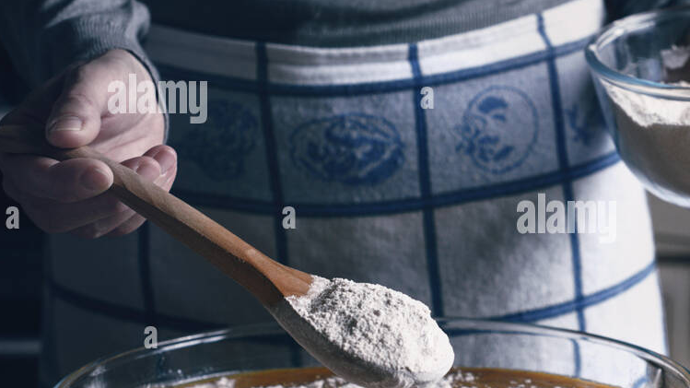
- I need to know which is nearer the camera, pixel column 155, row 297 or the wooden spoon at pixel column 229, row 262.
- It looks like the wooden spoon at pixel column 229, row 262 is nearer.
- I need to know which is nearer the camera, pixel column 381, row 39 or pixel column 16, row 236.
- It looks like pixel column 381, row 39 is nearer.
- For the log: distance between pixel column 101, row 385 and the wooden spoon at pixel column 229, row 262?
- About 11.1 centimetres.
